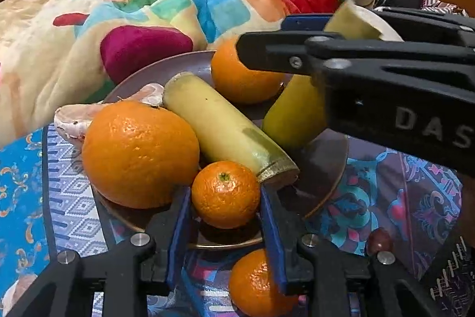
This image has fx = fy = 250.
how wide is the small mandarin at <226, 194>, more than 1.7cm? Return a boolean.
true

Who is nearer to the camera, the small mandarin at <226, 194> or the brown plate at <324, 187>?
the small mandarin

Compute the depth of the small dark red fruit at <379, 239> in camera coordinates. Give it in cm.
12.4cm

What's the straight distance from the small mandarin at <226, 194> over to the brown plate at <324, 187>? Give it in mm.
68mm

